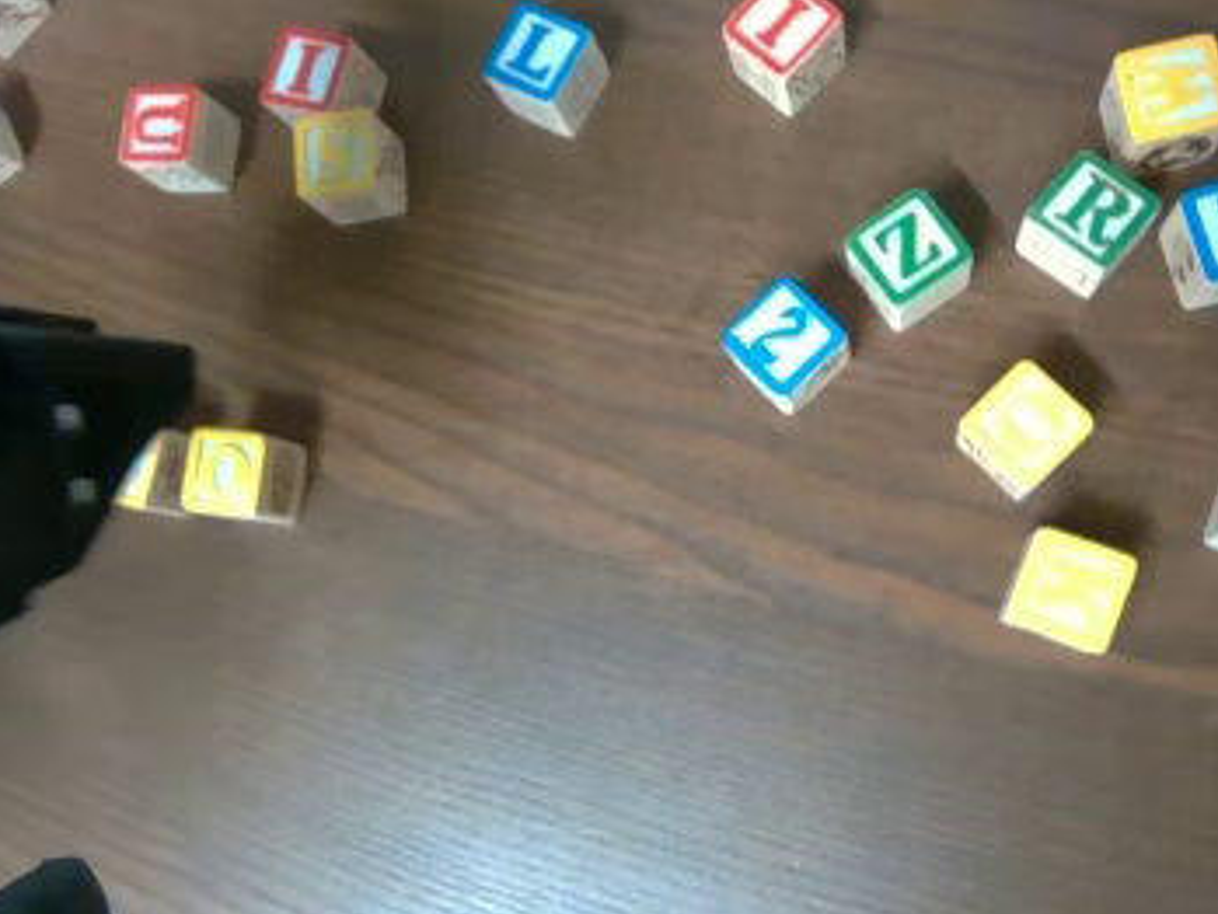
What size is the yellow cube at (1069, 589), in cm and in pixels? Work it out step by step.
Actual size ≈ 3.1 cm
Endpoints: (1020, 572), (1122, 608)
Size in pixels = √((1122 - 1020)² + (608 - 572)²) = 108 px
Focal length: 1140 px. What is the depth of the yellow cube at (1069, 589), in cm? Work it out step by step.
Distance = focal length · actual size / size in pixels = 1140 · 3.1 / 108 = 32.7 cm
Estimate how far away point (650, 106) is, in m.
0.415
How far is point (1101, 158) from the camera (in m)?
0.349
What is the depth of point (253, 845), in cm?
41.5
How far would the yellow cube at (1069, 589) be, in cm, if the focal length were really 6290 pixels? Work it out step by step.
Distance = focal length · actual size / size in pixels = 6290 · 3.1 / 108 = 180.5 cm
